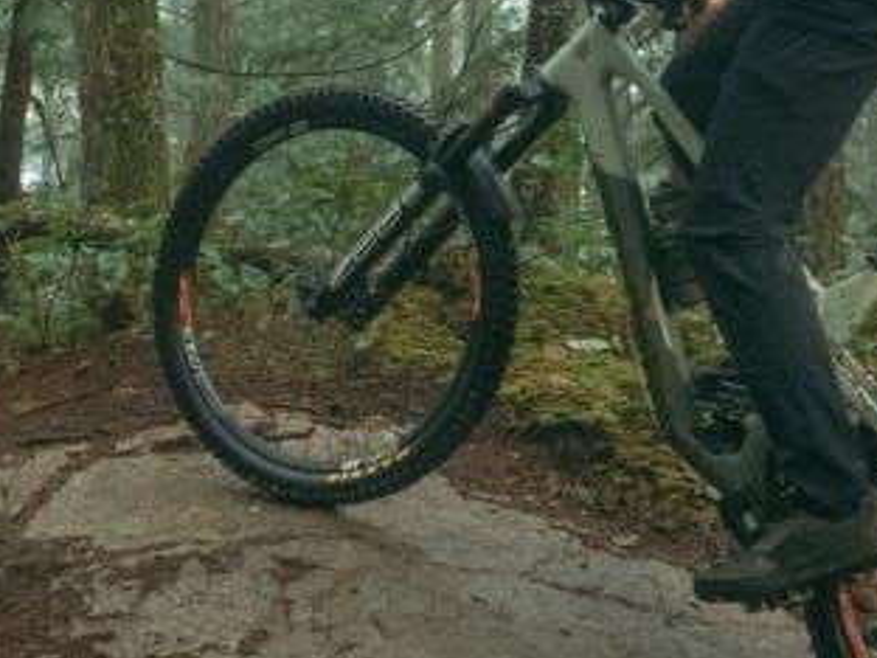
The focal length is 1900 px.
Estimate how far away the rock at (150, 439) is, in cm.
620.3
